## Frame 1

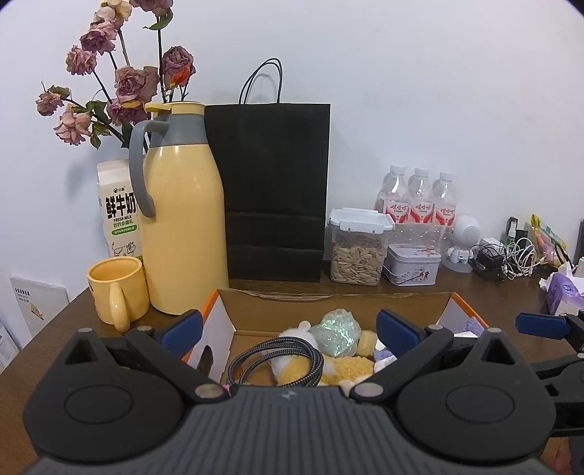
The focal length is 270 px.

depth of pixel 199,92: 0.510 m
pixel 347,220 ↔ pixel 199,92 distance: 0.421 m
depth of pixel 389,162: 0.564 m
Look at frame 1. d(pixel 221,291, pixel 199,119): 0.244 m
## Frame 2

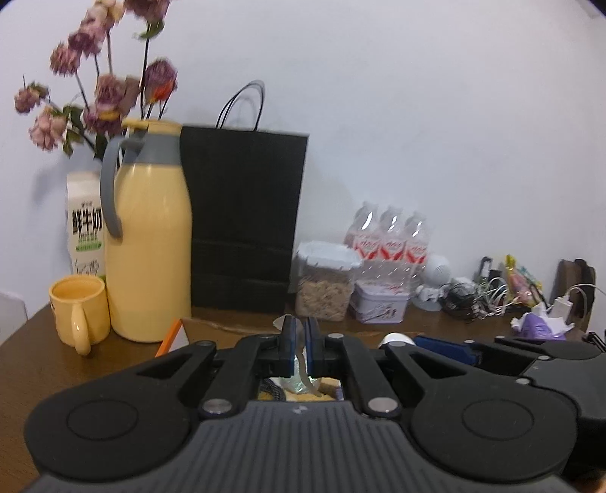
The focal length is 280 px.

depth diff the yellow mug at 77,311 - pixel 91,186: -0.111 m
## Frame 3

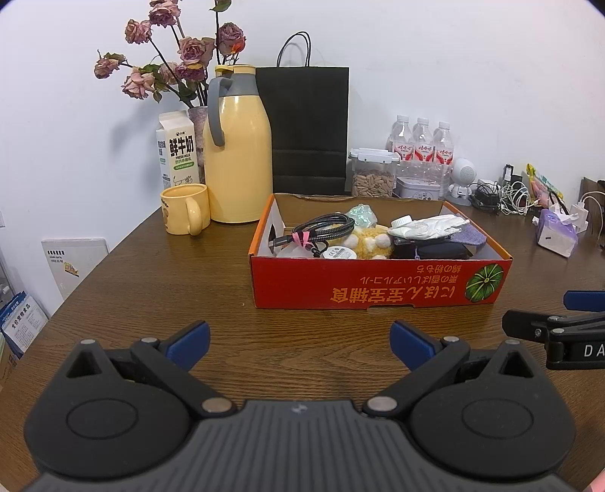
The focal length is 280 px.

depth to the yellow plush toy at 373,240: 0.388 m
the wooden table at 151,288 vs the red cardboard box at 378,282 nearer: the red cardboard box
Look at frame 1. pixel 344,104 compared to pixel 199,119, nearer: pixel 199,119
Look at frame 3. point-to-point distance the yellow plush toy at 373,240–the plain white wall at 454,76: 0.631 m
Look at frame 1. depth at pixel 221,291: 0.334 m
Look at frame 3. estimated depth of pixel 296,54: 0.602 m
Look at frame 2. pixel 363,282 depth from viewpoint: 0.581 m
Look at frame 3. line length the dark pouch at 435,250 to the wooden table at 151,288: 0.387 m
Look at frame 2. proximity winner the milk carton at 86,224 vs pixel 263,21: the milk carton at 86,224
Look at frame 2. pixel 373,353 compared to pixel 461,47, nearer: pixel 373,353
